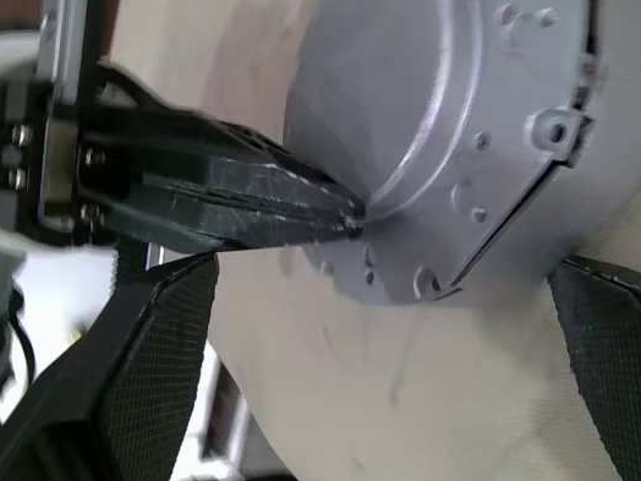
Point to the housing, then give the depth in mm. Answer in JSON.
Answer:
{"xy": [541, 211], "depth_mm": 82}

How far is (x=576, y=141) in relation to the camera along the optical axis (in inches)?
2.98

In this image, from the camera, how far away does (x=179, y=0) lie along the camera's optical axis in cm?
32.2

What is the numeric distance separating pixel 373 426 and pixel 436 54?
0.345ft

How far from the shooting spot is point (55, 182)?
118mm

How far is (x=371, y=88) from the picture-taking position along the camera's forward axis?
0.342 feet

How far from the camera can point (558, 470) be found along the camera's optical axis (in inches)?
3.78

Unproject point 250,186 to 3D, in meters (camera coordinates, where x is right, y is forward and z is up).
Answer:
(-0.014, 0.099, 0.011)

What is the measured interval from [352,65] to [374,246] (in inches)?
1.66

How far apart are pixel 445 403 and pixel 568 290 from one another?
50 mm

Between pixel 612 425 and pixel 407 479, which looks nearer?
pixel 612 425

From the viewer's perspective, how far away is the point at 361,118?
0.107 m

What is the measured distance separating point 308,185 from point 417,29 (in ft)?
0.123

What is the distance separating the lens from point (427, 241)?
94 mm

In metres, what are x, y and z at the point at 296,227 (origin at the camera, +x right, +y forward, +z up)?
(-0.005, 0.099, 0.003)

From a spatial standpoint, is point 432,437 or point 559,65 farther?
point 432,437

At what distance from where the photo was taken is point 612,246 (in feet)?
0.290
